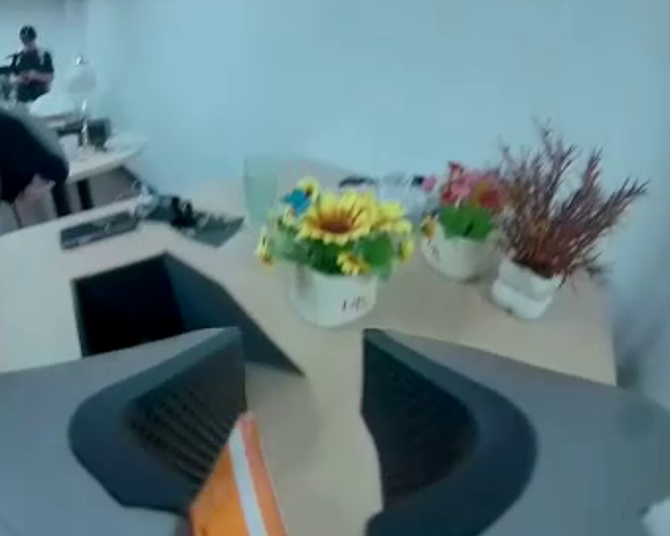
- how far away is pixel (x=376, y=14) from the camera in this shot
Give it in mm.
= 683
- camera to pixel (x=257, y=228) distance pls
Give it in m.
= 0.616
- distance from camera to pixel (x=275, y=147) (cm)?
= 119.5
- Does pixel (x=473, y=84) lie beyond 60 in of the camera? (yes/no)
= no
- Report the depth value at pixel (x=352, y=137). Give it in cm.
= 94.7
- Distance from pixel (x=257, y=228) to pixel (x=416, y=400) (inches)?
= 22.5
